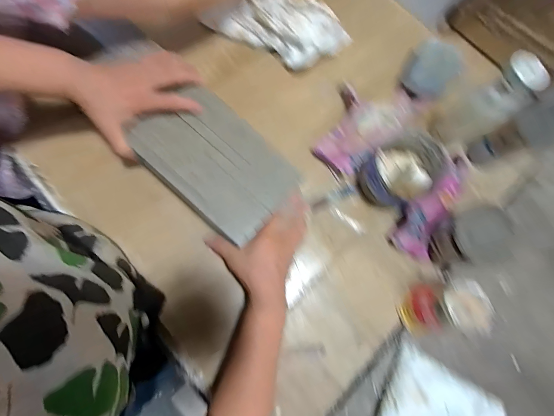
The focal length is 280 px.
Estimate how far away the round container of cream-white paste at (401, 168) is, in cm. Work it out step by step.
Edges: (360, 195), (441, 145)
Real span ~ 14.7 cm
Span in pixels = sqrt((441 - 360)**2 + (195 - 145)**2) = 95 px
Depth = focal length * real span / span in pixels = 280 * 14.7 / 95 = 43.3 cm
